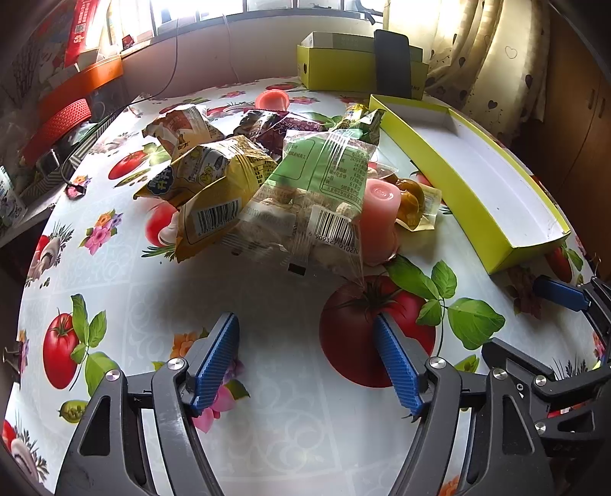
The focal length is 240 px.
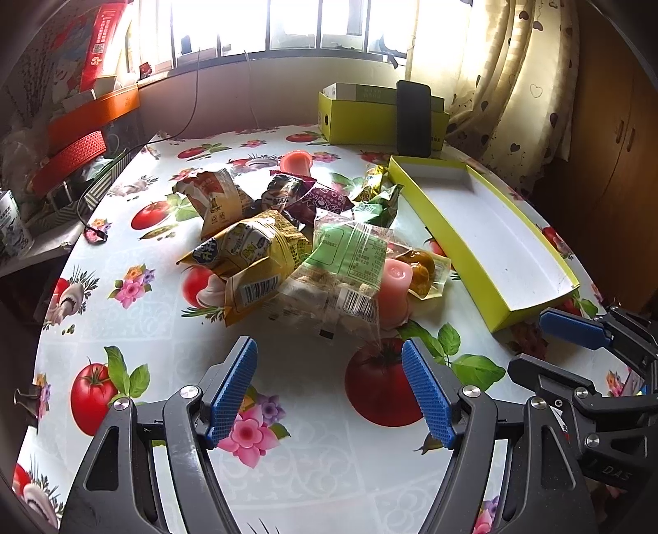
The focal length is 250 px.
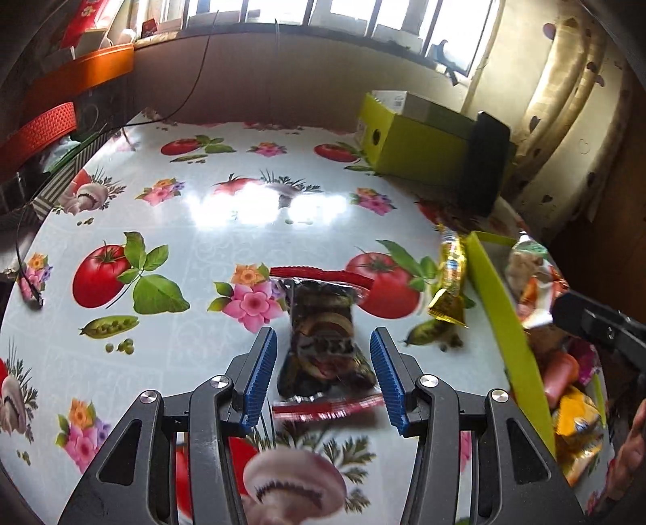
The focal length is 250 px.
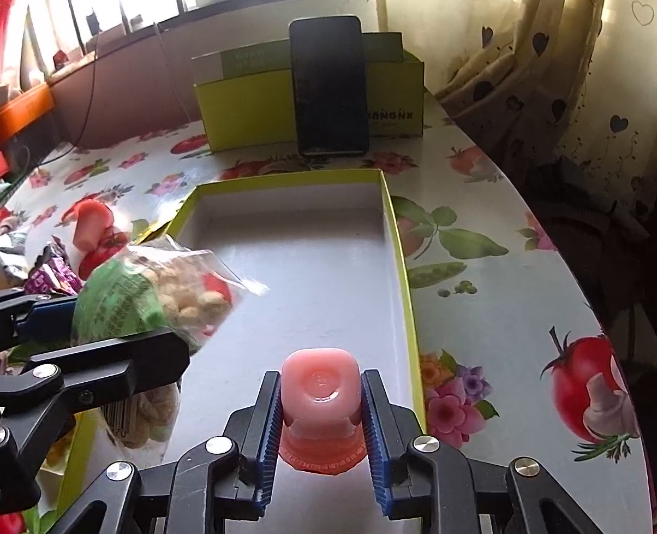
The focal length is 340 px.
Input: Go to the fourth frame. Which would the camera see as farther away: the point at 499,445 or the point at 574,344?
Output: the point at 574,344
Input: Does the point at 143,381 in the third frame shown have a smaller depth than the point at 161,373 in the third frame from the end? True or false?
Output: true
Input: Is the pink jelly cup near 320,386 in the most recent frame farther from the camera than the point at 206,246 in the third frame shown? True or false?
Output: false
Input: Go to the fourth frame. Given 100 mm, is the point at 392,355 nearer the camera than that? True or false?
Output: false
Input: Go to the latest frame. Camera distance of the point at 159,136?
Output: 513 mm
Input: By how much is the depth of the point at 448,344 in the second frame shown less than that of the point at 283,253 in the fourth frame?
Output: 56 mm
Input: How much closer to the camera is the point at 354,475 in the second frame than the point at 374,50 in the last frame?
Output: 192 mm
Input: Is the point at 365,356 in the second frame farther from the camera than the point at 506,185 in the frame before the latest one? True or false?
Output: false
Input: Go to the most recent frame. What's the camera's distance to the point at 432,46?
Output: 409 mm
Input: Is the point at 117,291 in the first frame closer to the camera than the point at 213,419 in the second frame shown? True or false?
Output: false
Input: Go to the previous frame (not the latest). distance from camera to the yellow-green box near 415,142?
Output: 293 mm
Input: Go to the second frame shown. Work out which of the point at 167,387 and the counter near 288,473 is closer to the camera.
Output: the counter near 288,473
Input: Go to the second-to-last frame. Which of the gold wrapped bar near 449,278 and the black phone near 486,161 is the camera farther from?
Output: the black phone
